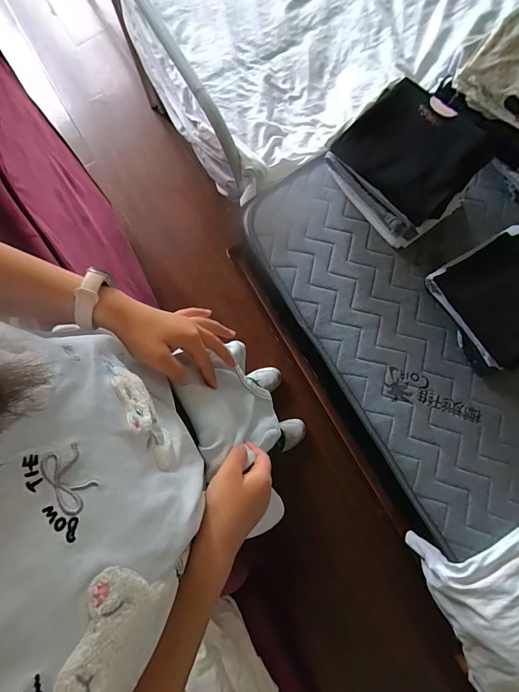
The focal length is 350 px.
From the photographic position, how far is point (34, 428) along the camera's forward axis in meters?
0.170

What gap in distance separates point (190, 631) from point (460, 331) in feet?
2.399

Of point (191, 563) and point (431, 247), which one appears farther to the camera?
point (431, 247)

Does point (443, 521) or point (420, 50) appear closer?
point (443, 521)

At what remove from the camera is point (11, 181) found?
0.599 m

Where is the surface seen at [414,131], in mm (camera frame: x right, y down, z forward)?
(302, -416, 678)

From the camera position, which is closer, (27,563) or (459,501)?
(27,563)

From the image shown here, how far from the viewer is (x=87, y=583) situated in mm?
159

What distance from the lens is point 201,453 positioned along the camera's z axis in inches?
14.29

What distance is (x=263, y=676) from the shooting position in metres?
0.745

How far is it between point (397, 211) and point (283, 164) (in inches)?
13.38

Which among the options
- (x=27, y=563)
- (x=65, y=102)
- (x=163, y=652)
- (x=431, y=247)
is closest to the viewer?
(x=27, y=563)

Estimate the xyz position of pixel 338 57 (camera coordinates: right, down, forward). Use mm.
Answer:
(217, -800, 965)

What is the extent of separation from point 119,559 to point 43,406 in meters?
0.086

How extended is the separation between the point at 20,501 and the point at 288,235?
2.487 ft

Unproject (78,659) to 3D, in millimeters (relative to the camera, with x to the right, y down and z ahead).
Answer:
(-75, 129, 144)

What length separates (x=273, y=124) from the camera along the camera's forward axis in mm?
913

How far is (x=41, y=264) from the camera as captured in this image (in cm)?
32.8

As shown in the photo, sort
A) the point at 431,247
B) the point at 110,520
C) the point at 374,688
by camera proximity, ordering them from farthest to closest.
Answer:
the point at 374,688 > the point at 431,247 > the point at 110,520

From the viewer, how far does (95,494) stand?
0.183m

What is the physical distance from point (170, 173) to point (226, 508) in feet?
5.082

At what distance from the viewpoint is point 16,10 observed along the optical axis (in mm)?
1832

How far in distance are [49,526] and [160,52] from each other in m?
1.184
